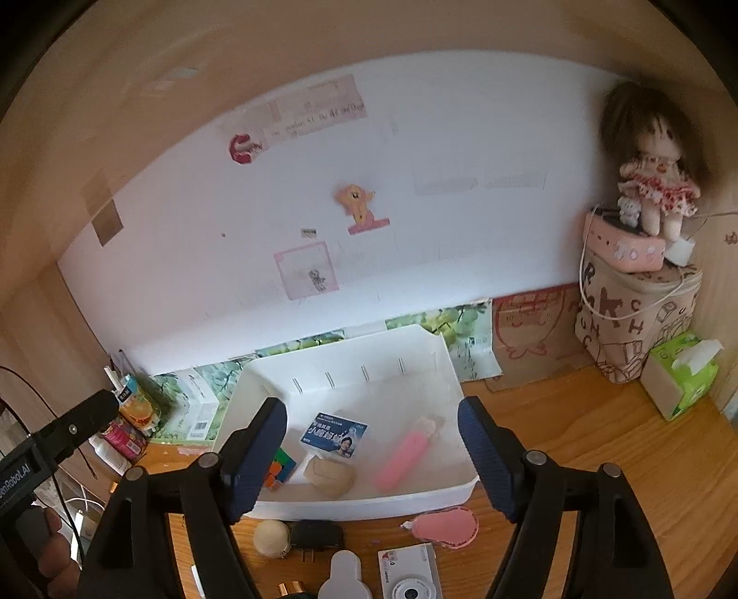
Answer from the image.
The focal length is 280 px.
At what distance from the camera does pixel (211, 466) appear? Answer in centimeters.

6.6 centimeters

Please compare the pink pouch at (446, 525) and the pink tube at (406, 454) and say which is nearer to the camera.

the pink pouch

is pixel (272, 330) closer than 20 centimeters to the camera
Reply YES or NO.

NO

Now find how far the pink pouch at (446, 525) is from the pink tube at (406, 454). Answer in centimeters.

10.8 centimeters

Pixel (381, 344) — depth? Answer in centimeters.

42.2 centimeters

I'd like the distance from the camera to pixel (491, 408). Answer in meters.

0.359 meters

